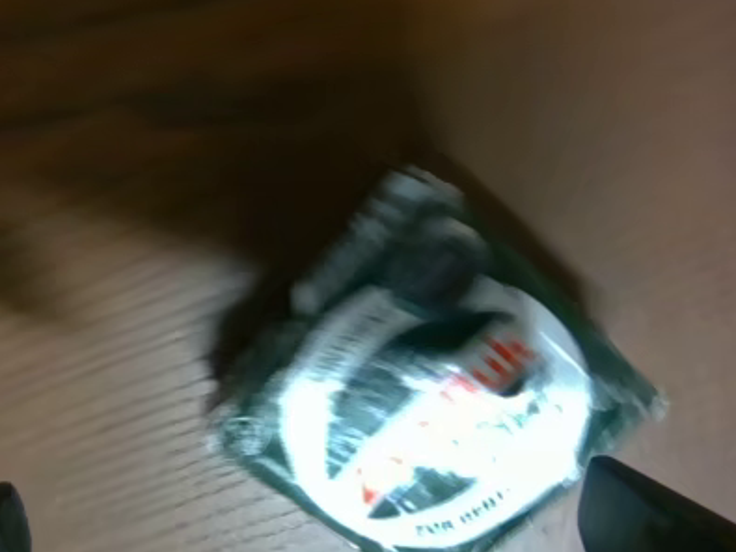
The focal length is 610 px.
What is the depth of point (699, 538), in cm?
6.5
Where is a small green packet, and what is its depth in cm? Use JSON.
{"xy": [429, 400], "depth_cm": 11.0}
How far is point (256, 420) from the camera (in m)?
0.12
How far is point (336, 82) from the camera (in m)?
0.12
